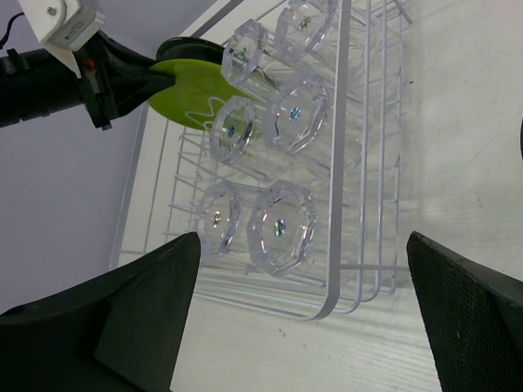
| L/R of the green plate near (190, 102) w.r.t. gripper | left |
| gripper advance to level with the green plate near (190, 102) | 27 centimetres |
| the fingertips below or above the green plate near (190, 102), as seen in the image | below |
